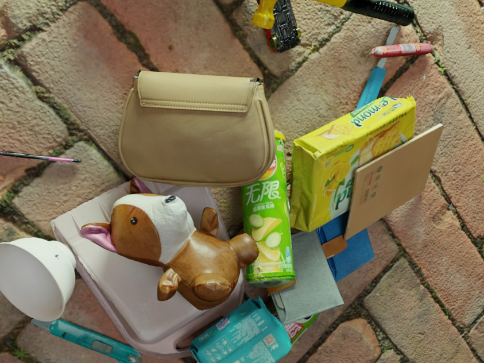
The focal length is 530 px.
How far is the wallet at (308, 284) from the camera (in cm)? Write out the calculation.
Edge pixels: (293, 235), (321, 312)
Actual span ≈ 12.8 cm
Apparent span = √((321 - 293)² + (312 - 235)²) = 82 px
Distance = focal length · actual span / apparent span = 530 · 12.8 / 82 = 82.7 cm
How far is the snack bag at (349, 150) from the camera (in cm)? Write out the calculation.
Edge pixels: (411, 96), (291, 227)
Actual span ≈ 27.5 cm
Apparent span = √((411 - 291)² + (227 - 96)²) = 178 px
Distance = focal length · actual span / apparent span = 530 · 27.5 / 178 = 81.9 cm
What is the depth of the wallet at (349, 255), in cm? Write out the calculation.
Edge pixels: (336, 217), (356, 270)
Actual span ≈ 9.5 cm
Apparent span = √((356 - 336)² + (270 - 217)²) = 57 px
Distance = focal length · actual span / apparent span = 530 · 9.5 / 57 = 88.3 cm
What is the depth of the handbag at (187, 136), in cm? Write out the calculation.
Edge pixels: (118, 133), (274, 132)
Actual span ≈ 20.7 cm
Apparent span = √((274 - 118)² + (133 - 132)²) = 156 px
Distance = focal length · actual span / apparent span = 530 · 20.7 / 156 = 70.3 cm
